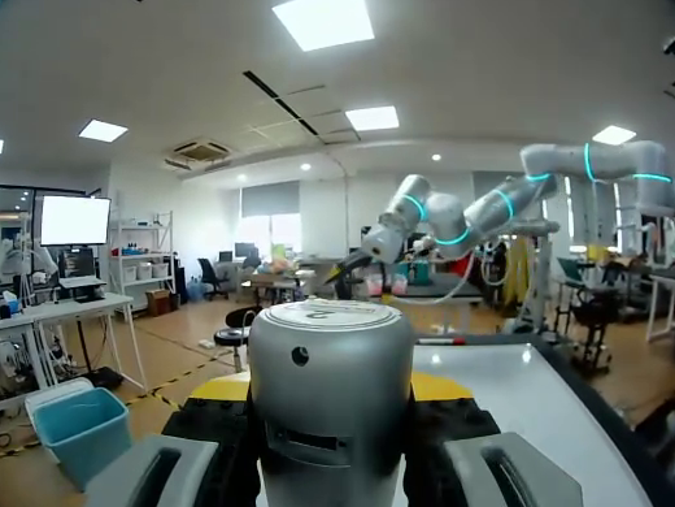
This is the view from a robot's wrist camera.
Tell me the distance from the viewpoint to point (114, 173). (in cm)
338.2 cm
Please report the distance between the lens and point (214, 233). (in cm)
544.6 cm
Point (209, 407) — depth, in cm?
7.1 cm
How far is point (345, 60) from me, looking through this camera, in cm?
195.9 cm
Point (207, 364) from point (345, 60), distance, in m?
2.977 m
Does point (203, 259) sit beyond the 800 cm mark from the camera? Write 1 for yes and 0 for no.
0
